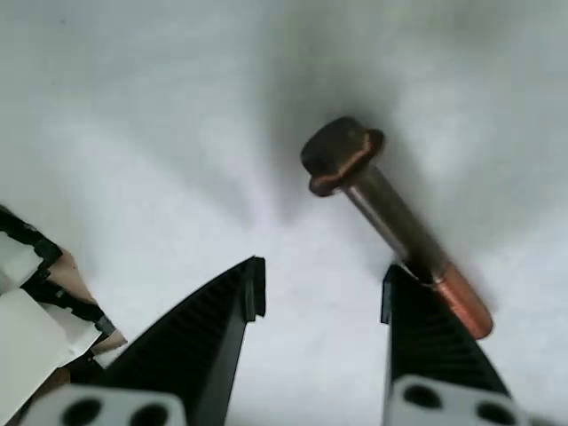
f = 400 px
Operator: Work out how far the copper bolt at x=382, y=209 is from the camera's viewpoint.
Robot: 4.2 inches.
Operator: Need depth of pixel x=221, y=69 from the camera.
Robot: 4.1 inches.
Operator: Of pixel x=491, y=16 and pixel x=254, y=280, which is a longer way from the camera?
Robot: Pixel x=254, y=280.
